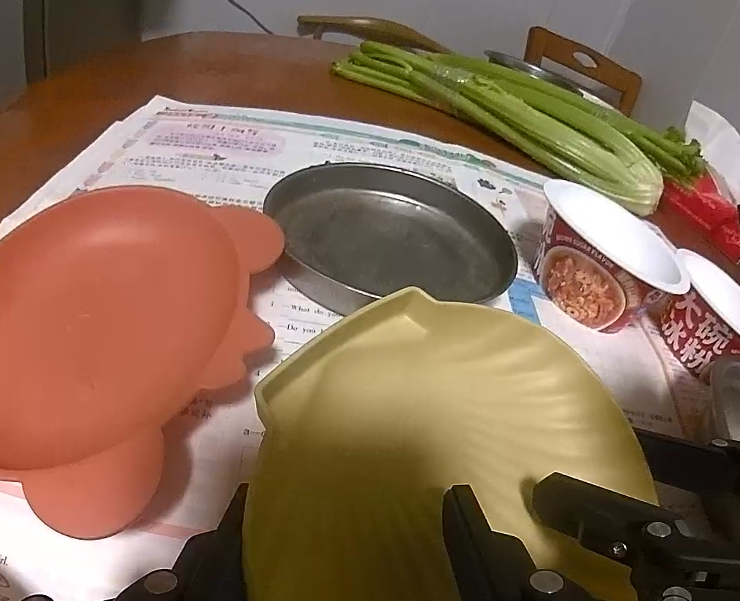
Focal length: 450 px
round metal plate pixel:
(392, 238)
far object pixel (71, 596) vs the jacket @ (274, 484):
no jacket in this image
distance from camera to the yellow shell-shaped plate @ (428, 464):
13.8cm
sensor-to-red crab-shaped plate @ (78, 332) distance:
16.2cm
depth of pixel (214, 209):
20.0cm
